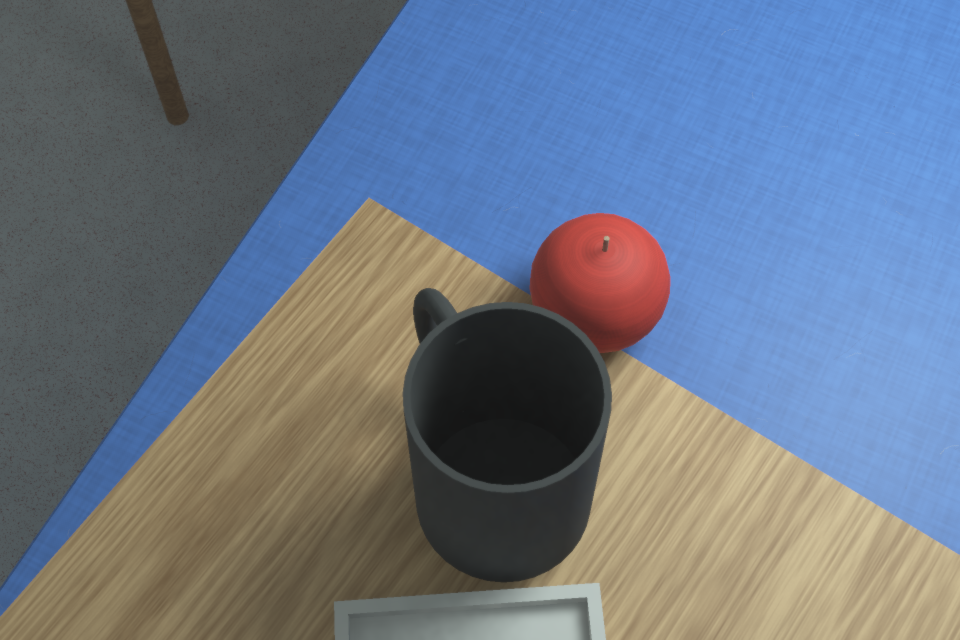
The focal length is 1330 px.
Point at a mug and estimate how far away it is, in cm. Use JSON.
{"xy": [503, 429], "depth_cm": 63.3}
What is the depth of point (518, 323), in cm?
54.8
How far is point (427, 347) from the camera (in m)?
0.531
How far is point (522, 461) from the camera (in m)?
0.625
